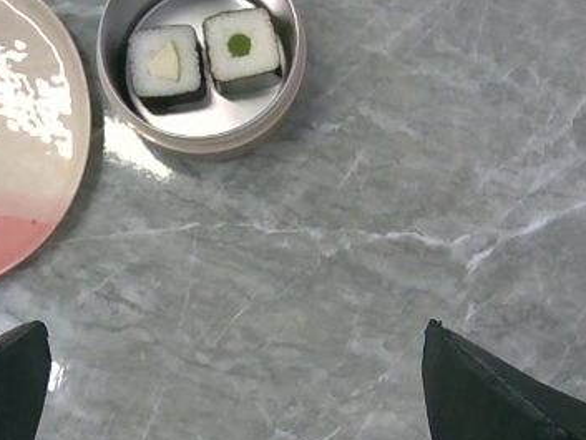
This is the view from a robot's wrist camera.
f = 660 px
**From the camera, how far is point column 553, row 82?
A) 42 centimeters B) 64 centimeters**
A) 42 centimeters

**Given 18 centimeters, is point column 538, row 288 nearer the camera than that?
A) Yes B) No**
B) No

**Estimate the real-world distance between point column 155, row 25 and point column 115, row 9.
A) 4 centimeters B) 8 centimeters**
A) 4 centimeters

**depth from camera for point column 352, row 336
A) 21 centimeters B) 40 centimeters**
B) 40 centimeters

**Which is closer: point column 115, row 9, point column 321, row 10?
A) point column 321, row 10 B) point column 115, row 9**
B) point column 115, row 9

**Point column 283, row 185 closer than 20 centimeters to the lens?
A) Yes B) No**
B) No

